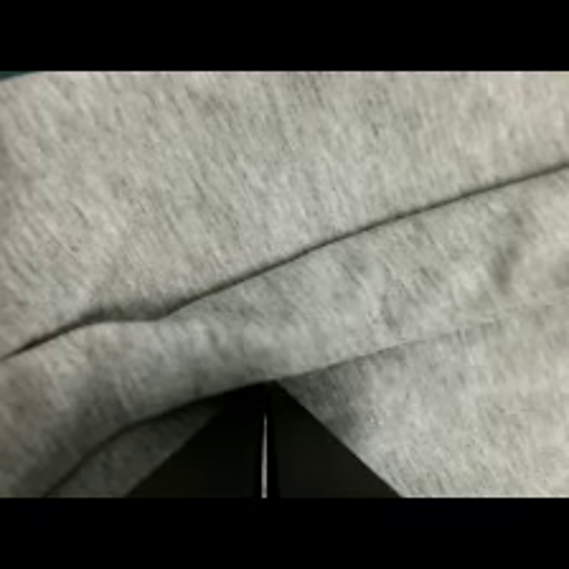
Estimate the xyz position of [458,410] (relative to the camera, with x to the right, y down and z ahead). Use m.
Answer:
(0.047, 0.028, 0.148)

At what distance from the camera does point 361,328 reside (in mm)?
137

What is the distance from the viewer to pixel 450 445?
0.147m

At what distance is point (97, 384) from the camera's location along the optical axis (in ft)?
0.429

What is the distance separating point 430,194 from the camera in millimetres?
148

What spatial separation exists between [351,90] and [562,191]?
0.057 m

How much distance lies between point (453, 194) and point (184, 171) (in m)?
0.066

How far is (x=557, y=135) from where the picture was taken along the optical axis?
0.152 metres

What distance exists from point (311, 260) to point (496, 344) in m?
0.051

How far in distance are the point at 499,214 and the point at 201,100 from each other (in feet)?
0.246

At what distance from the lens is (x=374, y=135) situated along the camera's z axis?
144 millimetres

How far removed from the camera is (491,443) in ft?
0.488

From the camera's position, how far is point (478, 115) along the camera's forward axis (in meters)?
0.147

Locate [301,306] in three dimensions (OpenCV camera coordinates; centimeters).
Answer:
(0.8, 0.3, 13.7)

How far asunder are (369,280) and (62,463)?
0.258ft

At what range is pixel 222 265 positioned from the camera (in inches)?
5.51

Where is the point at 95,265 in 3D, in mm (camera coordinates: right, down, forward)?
(-37, -6, 133)

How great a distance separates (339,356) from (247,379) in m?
0.021
